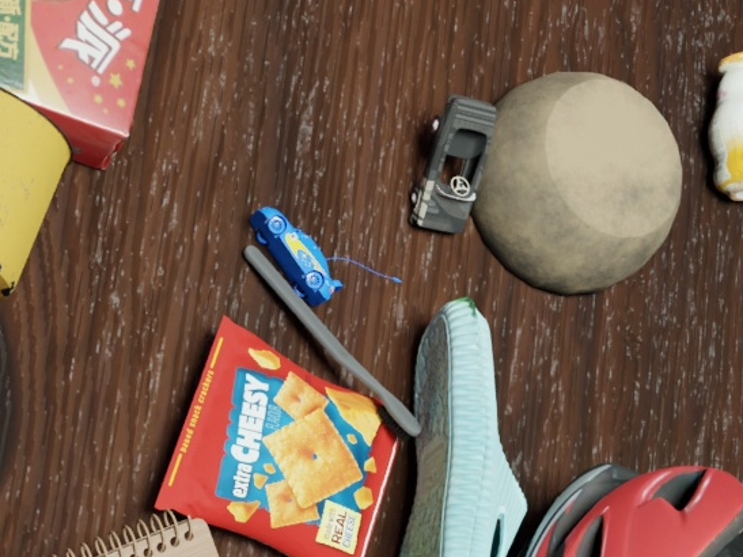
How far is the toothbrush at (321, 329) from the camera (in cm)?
81.4
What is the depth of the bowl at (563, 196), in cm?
89.6
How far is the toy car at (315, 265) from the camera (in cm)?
82.5
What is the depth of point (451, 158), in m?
0.841
